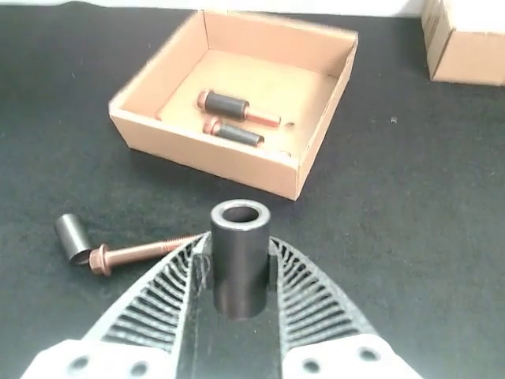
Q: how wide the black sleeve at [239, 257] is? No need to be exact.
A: approximately 19 mm
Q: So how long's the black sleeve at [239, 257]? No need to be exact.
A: approximately 42 mm
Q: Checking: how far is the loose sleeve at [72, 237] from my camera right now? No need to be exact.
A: approximately 241 mm
